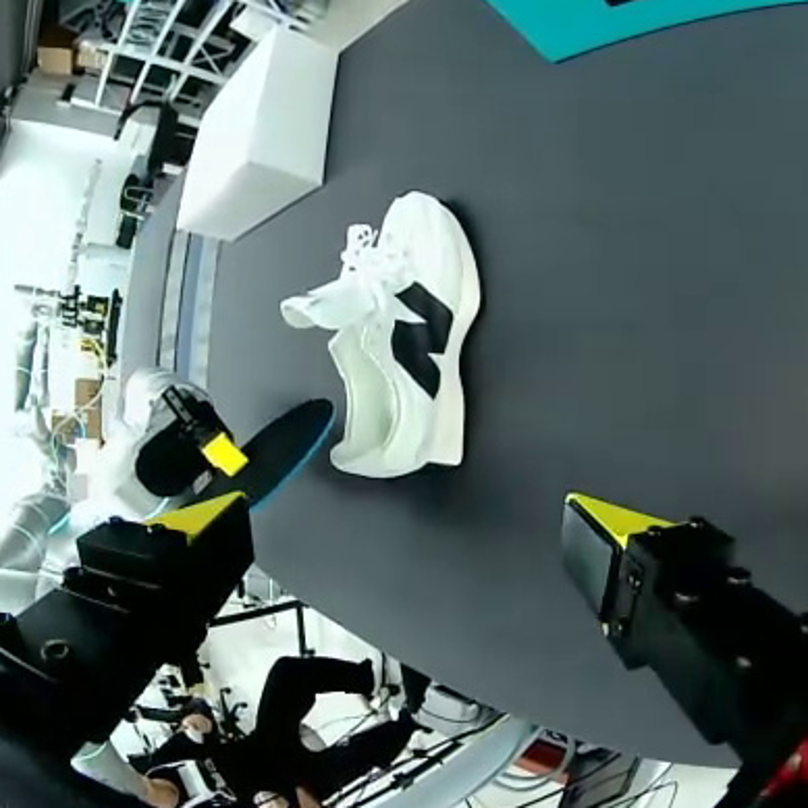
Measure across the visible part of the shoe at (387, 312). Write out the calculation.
Real size ~ 24.7 cm
Opposite edges: (358, 226), (439, 462)
Size in pixels = sqrt((439 - 358)**2 + (462 - 226)**2) = 250 px
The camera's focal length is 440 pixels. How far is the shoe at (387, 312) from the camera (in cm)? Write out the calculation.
Distance = focal length * real size / size in pixels = 440 * 24.7 / 250 = 43.5 cm
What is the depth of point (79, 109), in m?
3.280
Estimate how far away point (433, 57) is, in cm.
51.1
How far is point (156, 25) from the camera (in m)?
2.509
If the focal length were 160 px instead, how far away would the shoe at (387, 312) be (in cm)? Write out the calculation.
Distance = focal length * real size / size in pixels = 160 * 24.7 / 250 = 15.8 cm
